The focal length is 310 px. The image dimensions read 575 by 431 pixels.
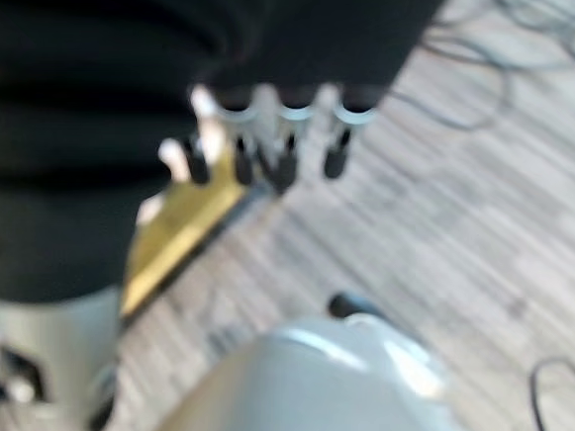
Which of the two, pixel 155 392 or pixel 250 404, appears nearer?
pixel 250 404

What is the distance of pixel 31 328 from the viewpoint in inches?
3.52

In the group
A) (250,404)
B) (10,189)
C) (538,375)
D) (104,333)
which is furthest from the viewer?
(538,375)

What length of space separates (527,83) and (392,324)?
0.497 m

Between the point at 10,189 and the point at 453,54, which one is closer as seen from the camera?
the point at 10,189

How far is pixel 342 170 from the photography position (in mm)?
155

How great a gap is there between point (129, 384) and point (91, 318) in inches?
27.10

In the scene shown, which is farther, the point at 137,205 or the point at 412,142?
the point at 412,142

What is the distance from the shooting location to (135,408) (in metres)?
0.629

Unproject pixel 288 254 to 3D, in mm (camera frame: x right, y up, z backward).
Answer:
(2, -77, -607)

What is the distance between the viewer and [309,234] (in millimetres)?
608

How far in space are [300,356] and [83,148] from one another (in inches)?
8.62

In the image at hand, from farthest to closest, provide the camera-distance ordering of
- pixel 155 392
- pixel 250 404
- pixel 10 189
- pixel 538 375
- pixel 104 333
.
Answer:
pixel 155 392, pixel 538 375, pixel 250 404, pixel 104 333, pixel 10 189

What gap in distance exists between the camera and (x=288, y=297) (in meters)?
0.590

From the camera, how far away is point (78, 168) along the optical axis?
0.207 feet

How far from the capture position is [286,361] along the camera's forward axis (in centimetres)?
22.5

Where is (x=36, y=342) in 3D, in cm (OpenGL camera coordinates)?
(-8.0, -4.0, -9.4)

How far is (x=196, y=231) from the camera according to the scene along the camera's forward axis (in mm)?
558

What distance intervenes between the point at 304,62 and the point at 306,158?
56.3 cm

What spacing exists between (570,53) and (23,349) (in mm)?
846

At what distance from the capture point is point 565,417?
47.1 cm

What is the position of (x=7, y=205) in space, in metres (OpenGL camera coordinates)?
(-0.057, 0.002, -0.062)

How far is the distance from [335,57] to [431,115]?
60.7 centimetres
